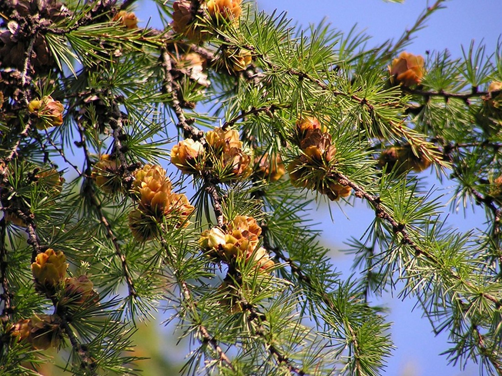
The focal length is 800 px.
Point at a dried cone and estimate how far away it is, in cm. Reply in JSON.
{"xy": [403, 159], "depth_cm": 52.6}
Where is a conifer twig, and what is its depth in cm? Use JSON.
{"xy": [104, 218], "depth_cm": 54.3}
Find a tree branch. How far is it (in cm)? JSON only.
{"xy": [175, 99], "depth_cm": 50.9}
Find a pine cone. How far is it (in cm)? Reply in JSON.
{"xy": [49, 267], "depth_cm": 43.9}
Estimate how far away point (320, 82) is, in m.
0.454
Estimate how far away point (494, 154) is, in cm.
50.8
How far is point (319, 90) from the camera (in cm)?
45.7
